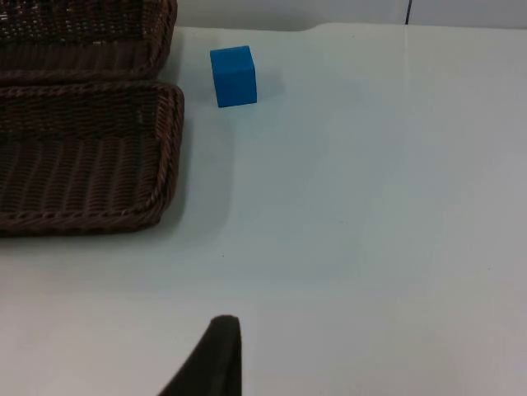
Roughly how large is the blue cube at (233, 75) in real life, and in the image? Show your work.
Actual size ≈ 6.6 cm
Edge pixels: (230, 48), (238, 104)
Size in the image = √((238 − 230)² + (104 − 48)²) = 57 px
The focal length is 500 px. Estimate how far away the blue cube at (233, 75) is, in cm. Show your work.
Distance = focal length × actual size ÷ size in the image = 500 × 6.6 ÷ 57 = 57.9 cm
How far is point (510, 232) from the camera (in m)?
0.477
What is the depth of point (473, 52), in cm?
67.0
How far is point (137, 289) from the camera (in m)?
0.453
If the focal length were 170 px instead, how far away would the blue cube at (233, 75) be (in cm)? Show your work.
Distance = focal length × actual size ÷ size in the image = 170 × 6.6 ÷ 57 = 19.7 cm
